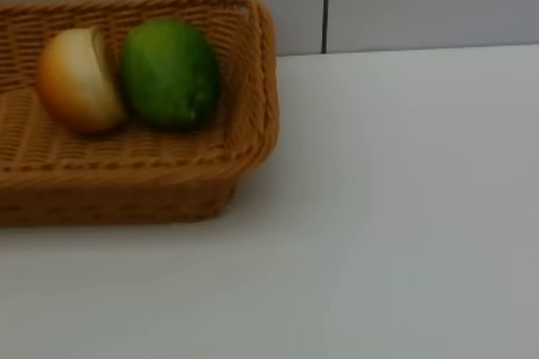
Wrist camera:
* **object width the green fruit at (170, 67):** 61 mm
